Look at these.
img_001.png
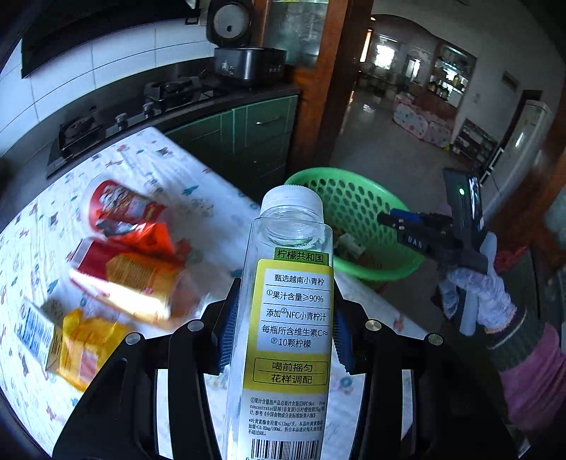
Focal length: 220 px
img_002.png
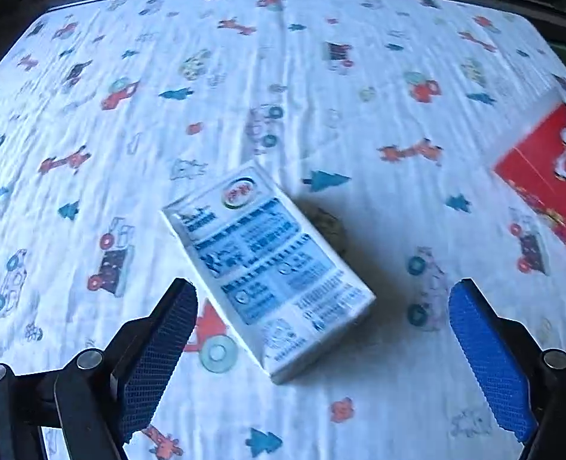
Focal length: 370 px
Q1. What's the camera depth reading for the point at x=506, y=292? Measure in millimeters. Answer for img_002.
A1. about 210 mm

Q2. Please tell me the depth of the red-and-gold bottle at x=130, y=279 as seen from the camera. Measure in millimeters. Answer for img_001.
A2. about 155 mm

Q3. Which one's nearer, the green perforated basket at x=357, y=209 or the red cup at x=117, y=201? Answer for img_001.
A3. the red cup

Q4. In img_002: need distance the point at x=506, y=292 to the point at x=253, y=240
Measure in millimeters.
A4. about 167 mm

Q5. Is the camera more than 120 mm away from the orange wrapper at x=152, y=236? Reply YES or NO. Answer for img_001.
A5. YES

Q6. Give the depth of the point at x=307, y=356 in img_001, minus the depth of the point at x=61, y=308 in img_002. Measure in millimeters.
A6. -136 mm

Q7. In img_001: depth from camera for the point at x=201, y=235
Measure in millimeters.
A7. about 275 mm

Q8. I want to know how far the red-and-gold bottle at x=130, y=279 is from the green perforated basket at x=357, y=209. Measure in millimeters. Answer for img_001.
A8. about 463 mm

